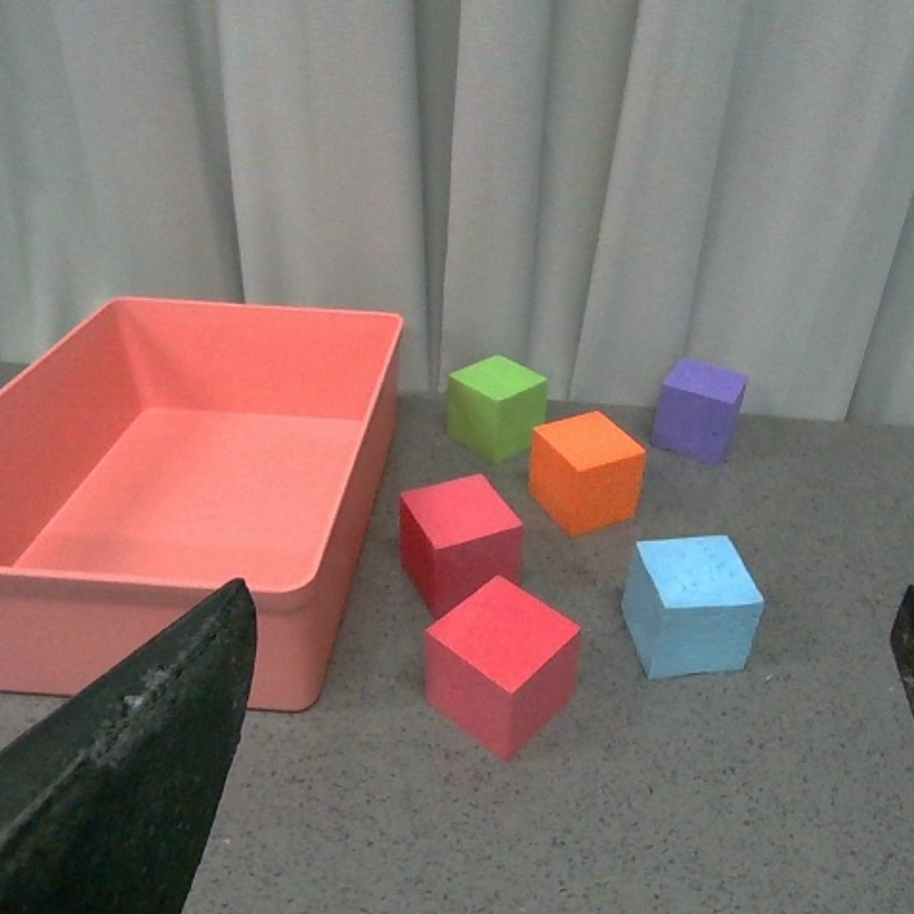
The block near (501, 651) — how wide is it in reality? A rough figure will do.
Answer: 83 mm
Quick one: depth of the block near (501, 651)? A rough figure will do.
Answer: 389 mm
